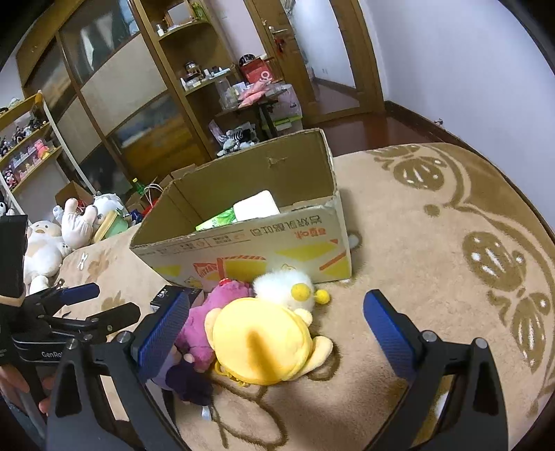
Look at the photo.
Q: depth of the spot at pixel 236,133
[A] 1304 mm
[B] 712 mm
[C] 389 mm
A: [A] 1304 mm
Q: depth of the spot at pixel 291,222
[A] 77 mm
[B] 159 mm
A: [B] 159 mm
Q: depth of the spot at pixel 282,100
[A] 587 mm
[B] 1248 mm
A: [B] 1248 mm
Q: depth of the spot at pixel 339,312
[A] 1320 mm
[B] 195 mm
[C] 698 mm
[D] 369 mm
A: [B] 195 mm
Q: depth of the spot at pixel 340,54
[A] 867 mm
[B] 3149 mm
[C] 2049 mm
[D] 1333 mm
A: [D] 1333 mm
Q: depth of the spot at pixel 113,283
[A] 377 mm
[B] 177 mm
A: [A] 377 mm
